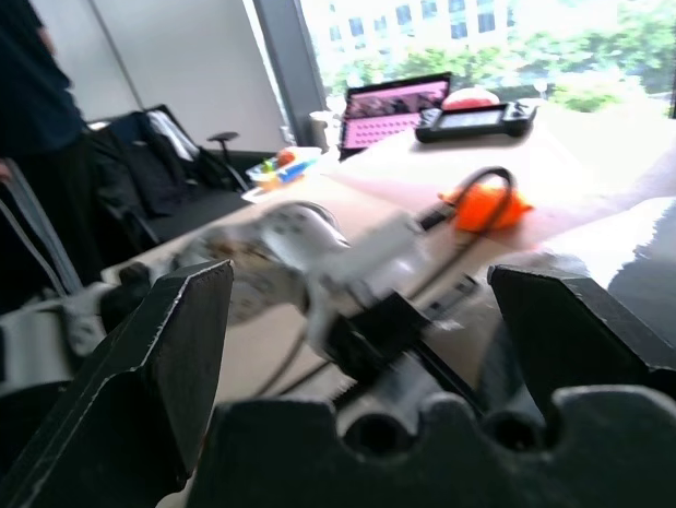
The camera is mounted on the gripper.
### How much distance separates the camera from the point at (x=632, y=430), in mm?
48 mm

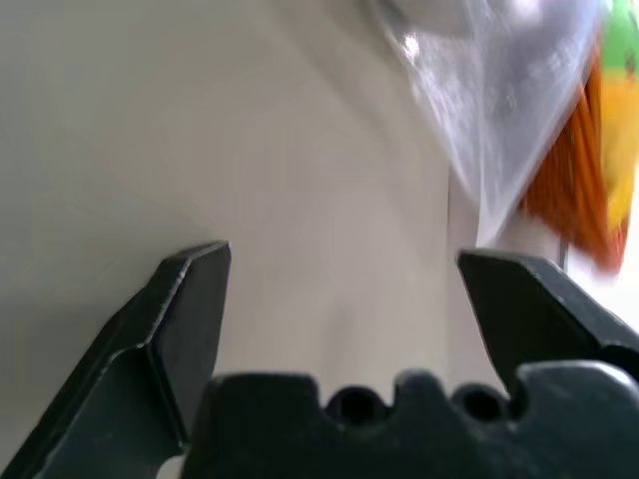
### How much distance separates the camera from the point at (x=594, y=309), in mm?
63 mm

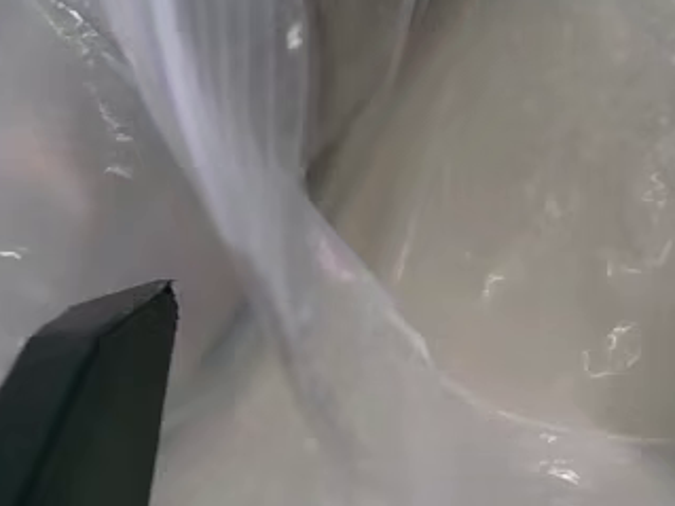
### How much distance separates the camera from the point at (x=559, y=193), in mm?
136 mm

